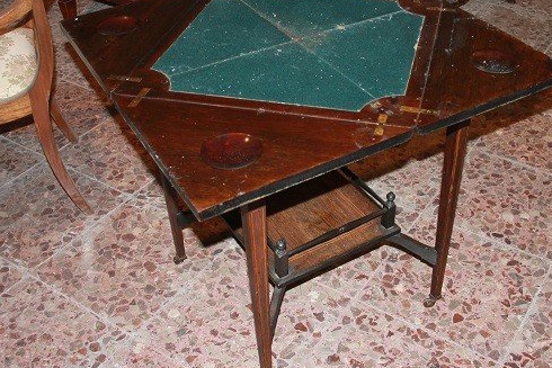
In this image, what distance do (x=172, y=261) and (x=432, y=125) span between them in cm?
117

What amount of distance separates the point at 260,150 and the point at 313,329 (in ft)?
2.75

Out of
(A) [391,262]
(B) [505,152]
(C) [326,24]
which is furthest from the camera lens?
(B) [505,152]

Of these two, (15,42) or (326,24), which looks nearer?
(326,24)

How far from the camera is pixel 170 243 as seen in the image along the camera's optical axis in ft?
7.82

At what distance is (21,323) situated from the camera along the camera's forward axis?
2.13 m

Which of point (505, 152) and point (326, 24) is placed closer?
point (326, 24)

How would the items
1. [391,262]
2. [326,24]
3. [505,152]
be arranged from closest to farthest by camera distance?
[326,24] → [391,262] → [505,152]

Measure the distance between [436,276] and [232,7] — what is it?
1.04 metres

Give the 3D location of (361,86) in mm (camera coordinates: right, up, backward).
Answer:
(211, 242, -1615)

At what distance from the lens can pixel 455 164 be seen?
5.88 feet

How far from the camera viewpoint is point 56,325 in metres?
2.12

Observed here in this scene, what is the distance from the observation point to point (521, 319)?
80.2 inches

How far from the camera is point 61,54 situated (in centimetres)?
356

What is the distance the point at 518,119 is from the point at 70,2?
2.58m

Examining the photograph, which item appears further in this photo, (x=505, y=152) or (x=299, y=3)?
(x=505, y=152)

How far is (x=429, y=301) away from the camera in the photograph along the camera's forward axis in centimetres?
210

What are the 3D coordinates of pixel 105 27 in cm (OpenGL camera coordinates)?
(-49, 45, -191)

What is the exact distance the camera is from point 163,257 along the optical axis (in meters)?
2.33

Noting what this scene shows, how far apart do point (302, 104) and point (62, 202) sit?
1376 mm

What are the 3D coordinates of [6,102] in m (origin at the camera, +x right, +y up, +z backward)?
(-0.90, 0.27, -2.24)

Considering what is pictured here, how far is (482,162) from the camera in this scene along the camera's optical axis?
267cm

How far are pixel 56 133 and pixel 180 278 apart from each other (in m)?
1.12
